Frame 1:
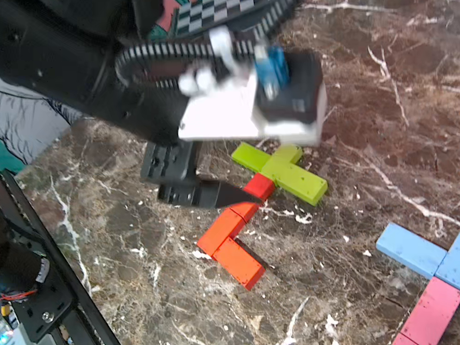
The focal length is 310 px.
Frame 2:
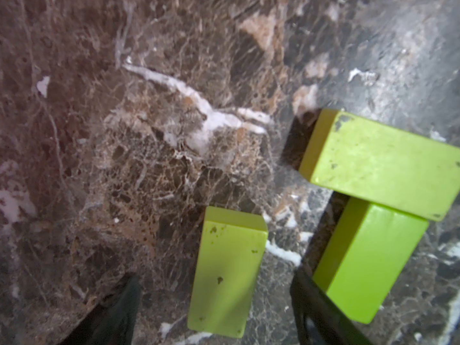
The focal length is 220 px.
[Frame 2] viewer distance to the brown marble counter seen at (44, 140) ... 108 mm
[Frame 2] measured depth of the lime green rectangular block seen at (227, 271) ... 104 mm
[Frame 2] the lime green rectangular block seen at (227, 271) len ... 62 mm
